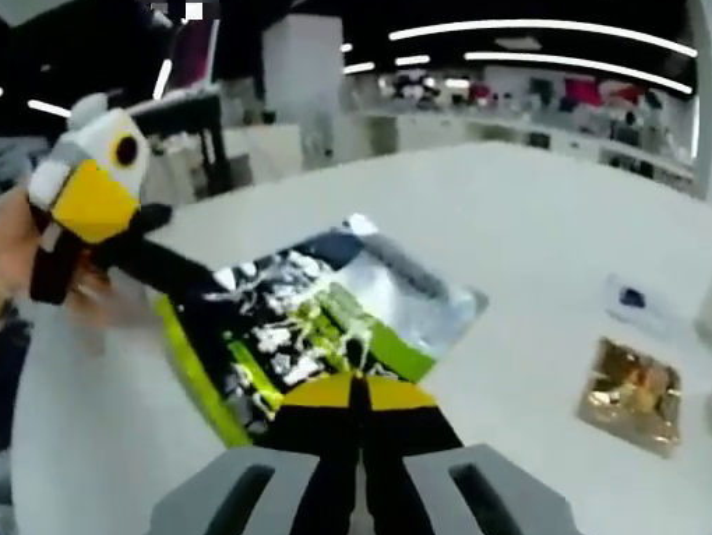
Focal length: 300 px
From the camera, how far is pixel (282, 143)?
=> around 181.7 centimeters
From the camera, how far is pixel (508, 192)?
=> around 37.3 centimeters
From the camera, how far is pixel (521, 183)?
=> around 41.5 centimeters
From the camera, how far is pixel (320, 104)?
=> around 367.7 centimeters
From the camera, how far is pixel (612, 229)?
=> around 25.3 centimeters
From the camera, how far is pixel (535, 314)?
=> around 15.8 centimeters
